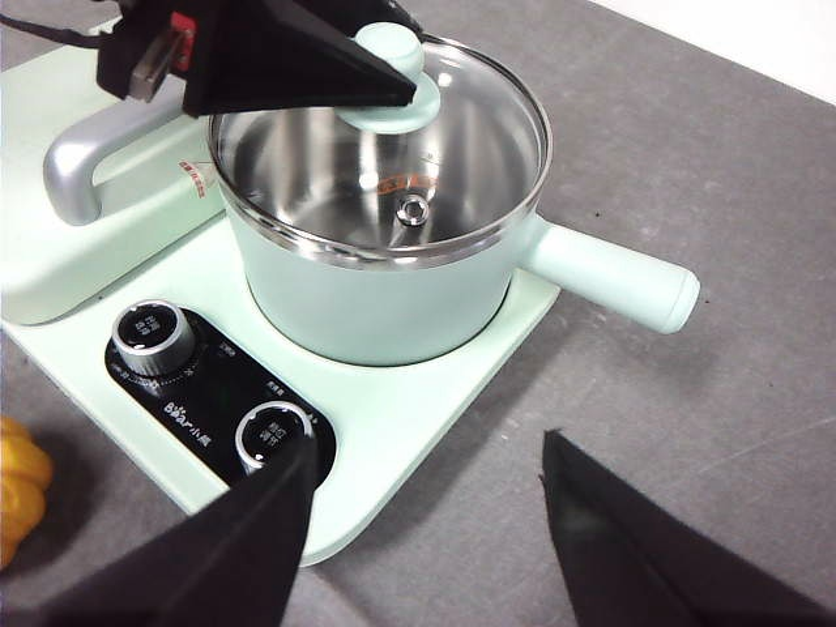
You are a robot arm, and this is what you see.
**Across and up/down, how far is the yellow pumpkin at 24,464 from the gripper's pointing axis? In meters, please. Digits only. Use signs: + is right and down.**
-0.191, 0.096

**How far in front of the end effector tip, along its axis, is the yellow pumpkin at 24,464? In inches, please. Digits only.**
5.1

